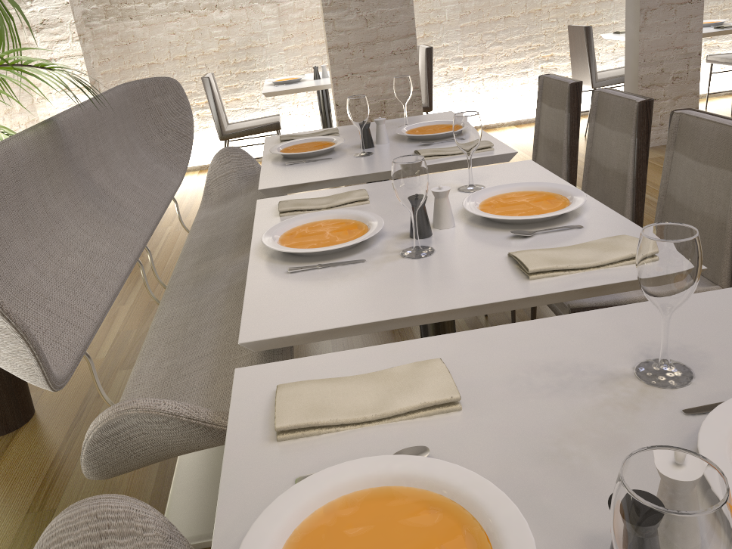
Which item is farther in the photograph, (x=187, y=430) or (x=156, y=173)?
(x=156, y=173)

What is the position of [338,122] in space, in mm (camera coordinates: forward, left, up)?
(4783, 199, 1093)

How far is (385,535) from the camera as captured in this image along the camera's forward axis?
0.76m

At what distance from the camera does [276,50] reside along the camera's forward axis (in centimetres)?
595

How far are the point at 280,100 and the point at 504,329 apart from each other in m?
5.30

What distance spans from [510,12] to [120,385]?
4966 mm

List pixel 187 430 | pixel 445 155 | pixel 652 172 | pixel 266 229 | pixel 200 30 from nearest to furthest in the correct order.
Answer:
pixel 187 430
pixel 266 229
pixel 445 155
pixel 652 172
pixel 200 30

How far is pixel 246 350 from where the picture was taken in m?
1.79

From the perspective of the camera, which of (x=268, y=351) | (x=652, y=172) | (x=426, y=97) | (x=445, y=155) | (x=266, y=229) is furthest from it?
(x=426, y=97)

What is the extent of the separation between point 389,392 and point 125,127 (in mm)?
2430

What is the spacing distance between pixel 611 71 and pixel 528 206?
4.70m

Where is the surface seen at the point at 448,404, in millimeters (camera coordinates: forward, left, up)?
(998, -121, -192)

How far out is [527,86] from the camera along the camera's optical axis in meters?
6.34

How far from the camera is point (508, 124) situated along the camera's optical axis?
646 centimetres

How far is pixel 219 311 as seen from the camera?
2.11 metres

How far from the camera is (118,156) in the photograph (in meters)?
2.79

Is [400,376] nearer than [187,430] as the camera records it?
Yes

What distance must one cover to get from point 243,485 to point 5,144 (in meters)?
1.35

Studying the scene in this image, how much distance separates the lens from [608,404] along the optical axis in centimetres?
97

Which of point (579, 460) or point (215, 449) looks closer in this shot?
point (579, 460)

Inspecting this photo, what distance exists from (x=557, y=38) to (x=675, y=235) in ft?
19.1

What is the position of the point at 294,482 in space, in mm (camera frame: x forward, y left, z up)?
(895, 94, -272)

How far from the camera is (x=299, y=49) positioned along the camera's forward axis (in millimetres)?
5966
